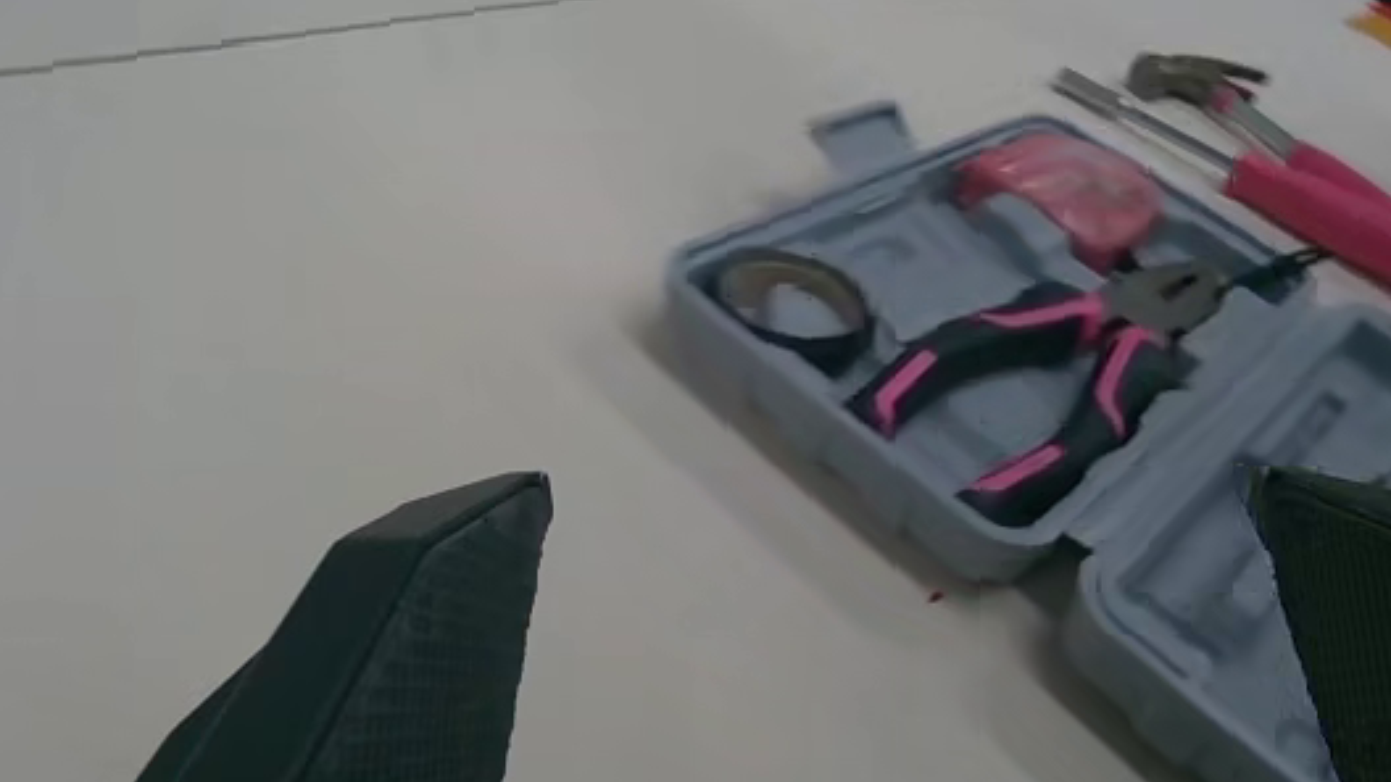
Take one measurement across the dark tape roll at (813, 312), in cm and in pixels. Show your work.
Actual span ≈ 4.5 cm
Edge pixels: (718, 264), (871, 341)
Span in the image = √((871 - 718)² + (341 - 264)²) = 171 px
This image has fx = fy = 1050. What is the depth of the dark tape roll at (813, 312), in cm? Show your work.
Depth = focal length · actual span / span in the image = 1050 · 4.5 / 171 = 27.6 cm
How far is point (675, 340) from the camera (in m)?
0.266
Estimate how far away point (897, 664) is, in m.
0.209
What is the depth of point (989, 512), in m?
0.229
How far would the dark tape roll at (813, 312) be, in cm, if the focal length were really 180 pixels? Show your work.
Depth = focal length · actual span / span in the image = 180 · 4.5 / 171 = 4.7 cm
